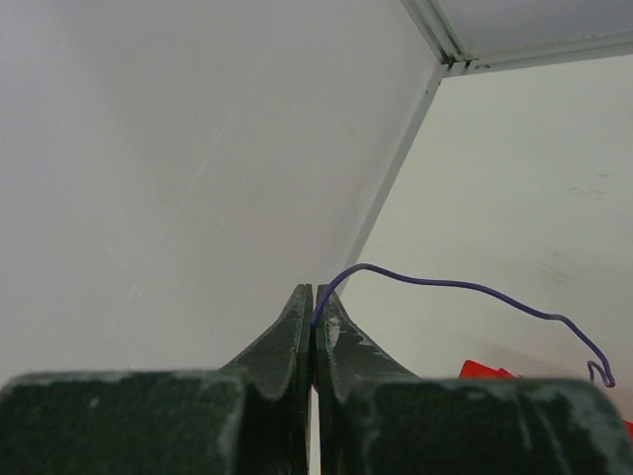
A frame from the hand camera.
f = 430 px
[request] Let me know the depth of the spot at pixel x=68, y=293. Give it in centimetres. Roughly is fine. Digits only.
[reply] 39
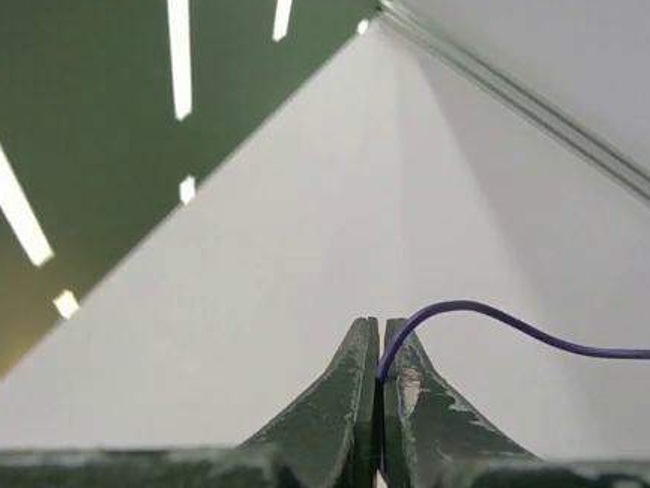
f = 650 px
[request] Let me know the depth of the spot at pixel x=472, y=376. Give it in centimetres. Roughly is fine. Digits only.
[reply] 74
